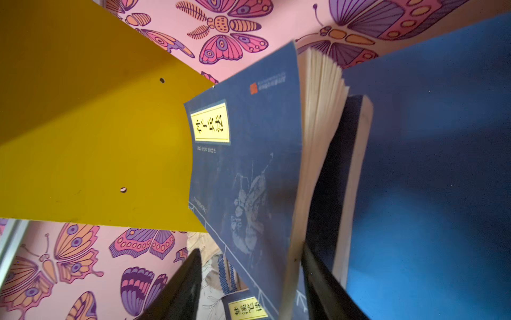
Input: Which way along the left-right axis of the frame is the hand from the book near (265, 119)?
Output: left
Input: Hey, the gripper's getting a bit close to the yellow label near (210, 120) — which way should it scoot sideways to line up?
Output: left
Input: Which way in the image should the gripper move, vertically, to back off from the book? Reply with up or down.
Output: down
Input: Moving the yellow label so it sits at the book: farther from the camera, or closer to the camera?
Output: closer
